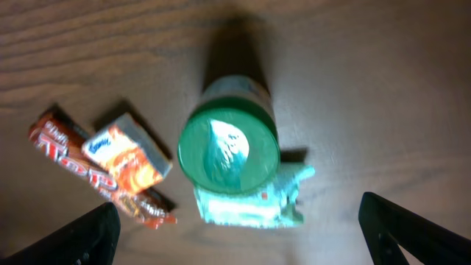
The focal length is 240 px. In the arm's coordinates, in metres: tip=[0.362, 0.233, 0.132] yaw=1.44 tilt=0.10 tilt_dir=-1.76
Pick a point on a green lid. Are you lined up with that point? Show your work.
Green lid: pixel (228, 144)
Going straight down, the gripper lands at: (243, 149)
Error right in the image ≈ -0.009 m
Error up in the image ≈ 0.003 m
Image right, in the arm's axes = (cos(yaw), sin(yaw)) = (cos(1.44), sin(1.44)) = (0.130, 0.991)
Image up, in the arm's axes = (-sin(yaw), cos(yaw)) = (-0.991, 0.130)
Move = error right × image right + error up × image up = -0.009 × (0.130, 0.991) + 0.003 × (-0.991, 0.130) = (-0.004, -0.009) m
Target = tip + move = (0.362, 0.233) + (-0.004, -0.009) = (0.358, 0.224) m
Distance to move = √((-0.004)² + (-0.009)²) = 0.010 m
Lined up (within 0.02 m)? 0.010 < 0.02, so yes
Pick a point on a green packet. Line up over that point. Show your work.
Green packet: pixel (263, 209)
Going straight down, the gripper lands at: (243, 149)
Error right in the image ≈ 0.018 m
Error up in the image ≈ -0.094 m
Image right, in the arm's axes = (cos(yaw), sin(yaw)) = (cos(1.44), sin(1.44)) = (0.130, 0.991)
Image up, in the arm's axes = (-sin(yaw), cos(yaw)) = (-0.991, 0.130)
Move = error right × image right + error up × image up = 0.018 × (0.130, 0.991) + (-0.094) × (-0.991, 0.130) = (0.095, 0.006) m
Target = tip + move = (0.362, 0.233) + (0.095, 0.006) = (0.457, 0.239) m
Distance to move = √(0.095² + 0.006²) = 0.095 m
Lined up to begin with (within 0.02 m)? 0.095 ≥ 0.02, so no
